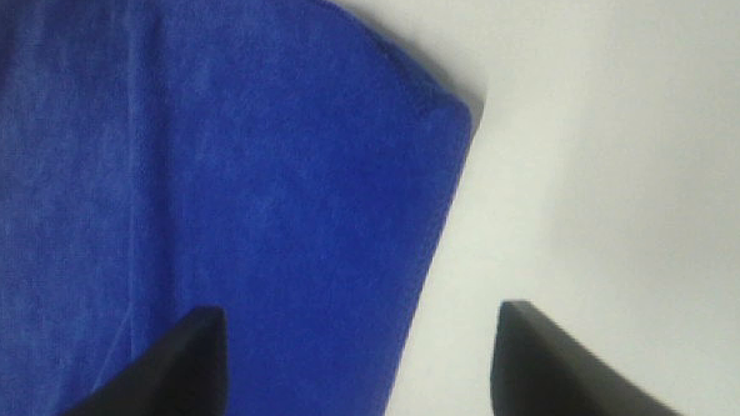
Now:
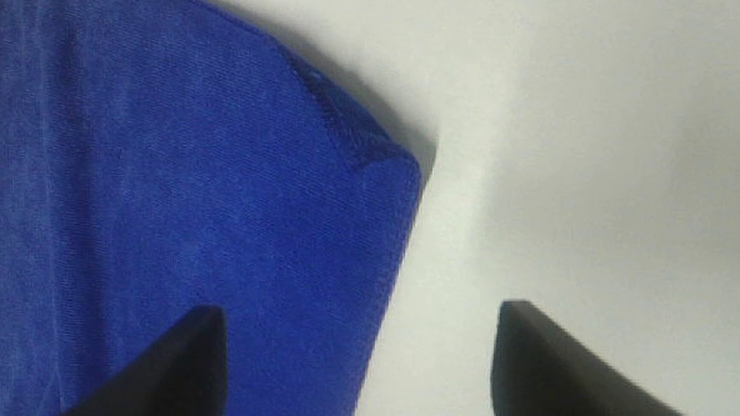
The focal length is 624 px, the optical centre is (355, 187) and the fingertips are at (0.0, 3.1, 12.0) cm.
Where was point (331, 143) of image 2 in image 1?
[393, 101]
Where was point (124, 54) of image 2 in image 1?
[207, 34]
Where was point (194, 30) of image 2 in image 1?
[273, 11]
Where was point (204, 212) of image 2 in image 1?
[274, 170]
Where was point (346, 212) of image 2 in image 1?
[404, 162]
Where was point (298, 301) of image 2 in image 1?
[357, 244]
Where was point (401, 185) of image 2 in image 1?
[454, 134]
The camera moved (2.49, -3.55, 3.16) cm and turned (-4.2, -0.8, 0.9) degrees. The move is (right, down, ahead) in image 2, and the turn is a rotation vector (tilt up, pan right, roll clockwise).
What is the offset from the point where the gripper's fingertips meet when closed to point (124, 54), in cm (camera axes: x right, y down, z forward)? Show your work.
In image 1: (207, 34)
Lens distortion: small
Corrected for the turn = (207, 34) rotated by (4.2, 0.8, -0.9) degrees = (210, -13)
Disparity in x = 210 − 124 = 86 px
Pixels from centre = 210 − 355 = -145 px
Depth = (focal length × move right − pixels from centre × move ahead) ÷ disparity = (624 × 2.49 − (-145) × 3.16) ÷ 86 = (1553.76 − (-458.2)) ÷ 86 = 2011.96 ÷ 86 = 23.4 cm
Right of the camera = (x − centre x) × depth ÷ focal length = (124 − 355) × 23.4 ÷ 624 = -8.7 cm
Down from the camera = (y − centre y) × depth ÷ focal length = (54 − 187) × 23.4 ÷ 624 = -5.0 cm
From the fingertips = (right, down, depth) − fingertips = (-8.7, -5.0, 23.4) − (0.0, 3.1, 12.0) = (-8.7, -8.1, 11.4) cm
Would closing now pinch that exact spot? no
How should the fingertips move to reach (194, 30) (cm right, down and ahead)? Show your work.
In image 1: (273, 11)
Lens distortion: small
Corrected for the turn = (273, 11) rotated by (4.2, 0.8, -0.9) degrees = (277, -38)
Disparity in x = 277 − 194 = 83 px
Pixels from centre = 277 − 355 = -78 px
Depth = (focal length × move right − pixels from centre × move ahead) ÷ disparity = (624 × 2.49 − (-78) × 3.16) ÷ 83 = (1553.76 − (-246.48)) ÷ 83 = 1800.24 ÷ 83 = 21.7 cm
Right of the camera = (x − centre x) × depth ÷ focal length = (194 − 355) × 21.7 ÷ 624 = -5.6 cm
Down from the camera = (y − centre y) × depth ÷ focal length = (30 − 187) × 21.7 ÷ 624 = -5.5 cm
From the fingertips = (right, down, depth) − fingertips = (-5.6, -5.5, 21.7) − (0.0, 3.1, 12.0) = (-5.6, -8.6, 9.7) cm
Would closing now pinch that exact spot? no
